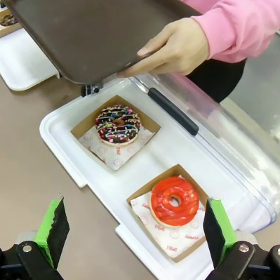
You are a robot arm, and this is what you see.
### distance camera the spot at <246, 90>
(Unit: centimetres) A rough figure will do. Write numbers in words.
Two hundred centimetres.

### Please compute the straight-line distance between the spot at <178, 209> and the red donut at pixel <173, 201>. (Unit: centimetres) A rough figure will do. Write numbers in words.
Two centimetres.

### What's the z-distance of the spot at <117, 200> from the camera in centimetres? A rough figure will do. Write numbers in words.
Forty-seven centimetres.

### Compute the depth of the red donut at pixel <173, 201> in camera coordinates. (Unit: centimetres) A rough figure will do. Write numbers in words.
Forty-six centimetres.

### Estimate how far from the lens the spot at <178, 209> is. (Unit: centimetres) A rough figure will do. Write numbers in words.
Forty-four centimetres.

